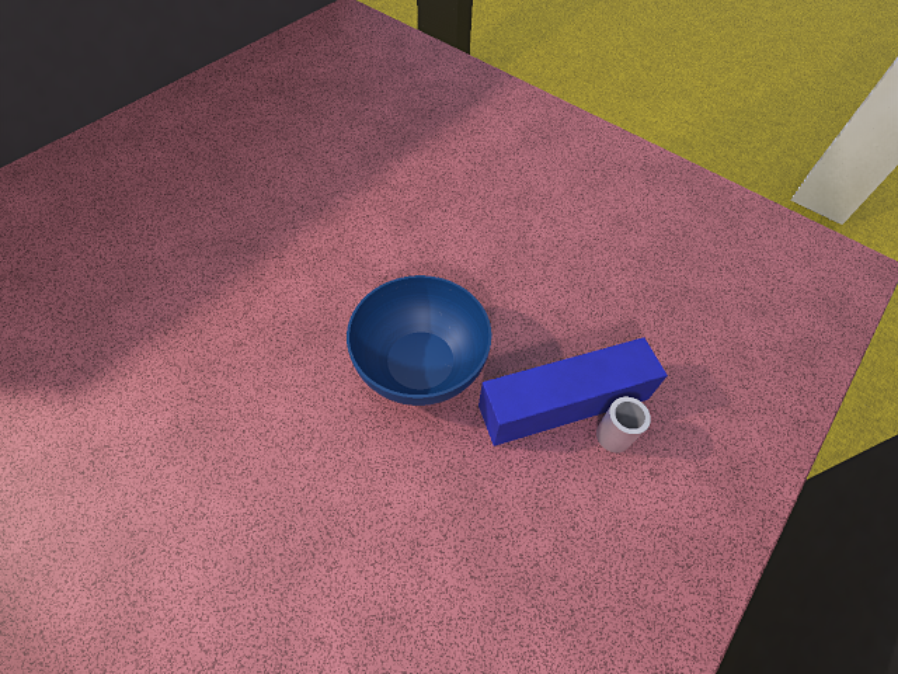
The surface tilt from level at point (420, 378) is 0 deg.
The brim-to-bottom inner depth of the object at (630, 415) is 4 cm.
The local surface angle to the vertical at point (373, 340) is 45 deg.
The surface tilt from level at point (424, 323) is 36 deg.
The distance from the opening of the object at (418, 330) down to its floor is 5 cm.
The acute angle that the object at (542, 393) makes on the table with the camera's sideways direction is 18 deg.
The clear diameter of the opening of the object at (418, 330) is 13 cm.
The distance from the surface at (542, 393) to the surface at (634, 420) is 9 cm.
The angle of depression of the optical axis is 58 deg.
